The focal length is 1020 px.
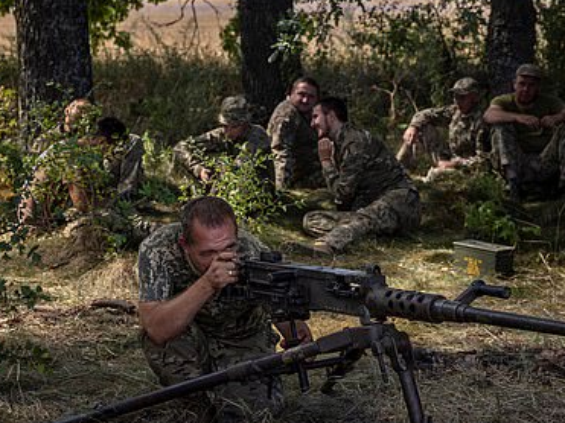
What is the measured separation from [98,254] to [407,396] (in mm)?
5049

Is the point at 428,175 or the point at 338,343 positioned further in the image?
the point at 428,175

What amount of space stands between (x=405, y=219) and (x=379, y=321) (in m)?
5.51

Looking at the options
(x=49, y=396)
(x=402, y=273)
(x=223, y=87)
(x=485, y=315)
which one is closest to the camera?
(x=485, y=315)

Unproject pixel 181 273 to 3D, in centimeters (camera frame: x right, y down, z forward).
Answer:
(-47, 29, 481)

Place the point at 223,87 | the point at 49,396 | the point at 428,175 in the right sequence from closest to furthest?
the point at 49,396, the point at 428,175, the point at 223,87

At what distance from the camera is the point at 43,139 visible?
29.1 feet

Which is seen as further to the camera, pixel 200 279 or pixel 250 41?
pixel 250 41

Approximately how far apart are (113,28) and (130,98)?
148 cm

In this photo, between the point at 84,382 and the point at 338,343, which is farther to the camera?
the point at 84,382

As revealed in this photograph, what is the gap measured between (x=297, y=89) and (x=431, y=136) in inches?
78.3

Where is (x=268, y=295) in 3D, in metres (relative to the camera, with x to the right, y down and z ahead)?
(-0.06, 0.36, 4.33)

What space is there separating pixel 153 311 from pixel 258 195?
145 inches

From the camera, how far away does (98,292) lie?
7747 millimetres

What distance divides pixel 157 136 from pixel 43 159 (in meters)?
6.28

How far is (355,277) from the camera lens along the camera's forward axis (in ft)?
13.3

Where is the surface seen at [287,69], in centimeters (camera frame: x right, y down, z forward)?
(6, -173, 1245)

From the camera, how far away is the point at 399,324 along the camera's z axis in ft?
23.4

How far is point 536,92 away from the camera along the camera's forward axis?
34.7ft

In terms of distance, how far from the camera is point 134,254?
27.3 ft

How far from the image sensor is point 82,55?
10.6 m

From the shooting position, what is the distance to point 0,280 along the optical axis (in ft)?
14.5

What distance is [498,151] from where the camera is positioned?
1029cm
